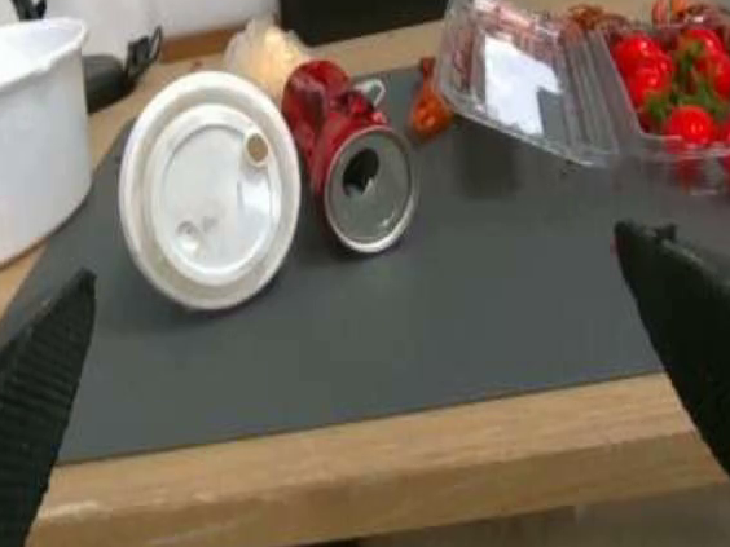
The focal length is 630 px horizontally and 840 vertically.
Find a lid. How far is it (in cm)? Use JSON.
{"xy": [210, 190], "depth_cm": 30.2}
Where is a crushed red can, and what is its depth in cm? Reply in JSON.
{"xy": [361, 171], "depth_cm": 33.7}
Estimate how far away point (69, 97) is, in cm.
42.5
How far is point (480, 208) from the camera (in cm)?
36.2
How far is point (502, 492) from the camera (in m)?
0.22
